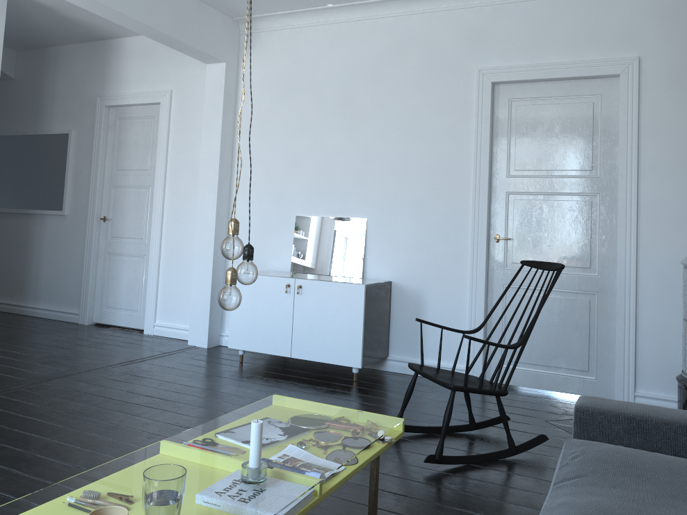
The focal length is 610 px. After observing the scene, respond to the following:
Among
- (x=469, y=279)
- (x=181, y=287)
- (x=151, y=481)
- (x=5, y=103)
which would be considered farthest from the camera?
(x=5, y=103)

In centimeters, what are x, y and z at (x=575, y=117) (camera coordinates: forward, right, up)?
(450, 174, 105)

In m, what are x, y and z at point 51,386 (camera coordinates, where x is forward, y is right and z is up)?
(4.20, -1.94, -0.85)

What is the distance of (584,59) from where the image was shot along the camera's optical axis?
14.5 ft

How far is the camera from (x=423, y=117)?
496 cm

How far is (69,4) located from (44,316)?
3.39 metres

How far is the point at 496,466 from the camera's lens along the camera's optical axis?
3164 mm

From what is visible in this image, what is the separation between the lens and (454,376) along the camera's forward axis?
3.43 meters

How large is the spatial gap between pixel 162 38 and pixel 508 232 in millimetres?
3260

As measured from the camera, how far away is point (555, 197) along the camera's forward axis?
4.59 m

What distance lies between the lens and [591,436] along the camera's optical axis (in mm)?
2469

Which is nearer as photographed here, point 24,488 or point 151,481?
point 151,481

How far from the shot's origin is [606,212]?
4.44 m

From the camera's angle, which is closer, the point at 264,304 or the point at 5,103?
the point at 264,304

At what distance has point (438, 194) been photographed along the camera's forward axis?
493 centimetres

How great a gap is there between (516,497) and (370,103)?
11.1ft

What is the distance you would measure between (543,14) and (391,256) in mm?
2252

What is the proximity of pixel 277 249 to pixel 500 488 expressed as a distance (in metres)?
3.19

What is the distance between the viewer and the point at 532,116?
4639 mm

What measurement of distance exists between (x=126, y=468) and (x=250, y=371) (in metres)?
3.13

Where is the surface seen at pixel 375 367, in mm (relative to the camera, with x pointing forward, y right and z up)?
(5175, 266, -893)

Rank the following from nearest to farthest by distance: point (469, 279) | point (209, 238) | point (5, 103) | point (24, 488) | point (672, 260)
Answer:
point (24, 488) → point (672, 260) → point (469, 279) → point (209, 238) → point (5, 103)

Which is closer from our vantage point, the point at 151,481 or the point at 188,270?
the point at 151,481
